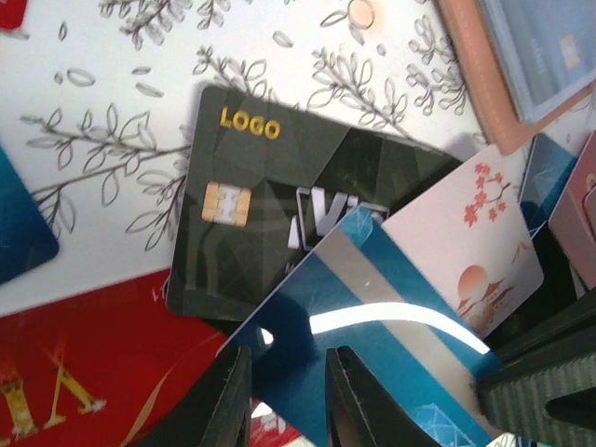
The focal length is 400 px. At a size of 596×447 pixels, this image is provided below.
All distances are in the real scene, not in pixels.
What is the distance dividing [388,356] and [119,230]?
0.077 metres

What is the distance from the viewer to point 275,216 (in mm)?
102

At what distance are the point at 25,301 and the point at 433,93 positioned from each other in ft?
0.404

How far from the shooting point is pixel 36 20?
0.079 m

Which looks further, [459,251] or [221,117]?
[459,251]

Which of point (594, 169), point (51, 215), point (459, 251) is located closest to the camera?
point (51, 215)

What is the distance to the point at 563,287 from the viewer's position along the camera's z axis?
15.4 cm

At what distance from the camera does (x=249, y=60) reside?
100 millimetres

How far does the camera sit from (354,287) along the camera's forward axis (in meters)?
0.106

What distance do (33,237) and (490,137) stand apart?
0.444 ft

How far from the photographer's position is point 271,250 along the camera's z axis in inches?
3.98

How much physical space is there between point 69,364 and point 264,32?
9.0cm

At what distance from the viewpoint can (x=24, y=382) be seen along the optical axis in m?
0.078

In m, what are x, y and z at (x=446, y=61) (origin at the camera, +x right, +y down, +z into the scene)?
(0.048, -0.052, 0.130)

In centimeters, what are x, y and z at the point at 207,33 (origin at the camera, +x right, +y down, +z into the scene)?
(-2.2, -4.5, 9.5)

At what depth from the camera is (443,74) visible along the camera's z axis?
5.11 inches

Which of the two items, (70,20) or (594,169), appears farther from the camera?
(594,169)

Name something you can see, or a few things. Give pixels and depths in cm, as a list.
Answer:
- black card (258,205): 10.0 cm
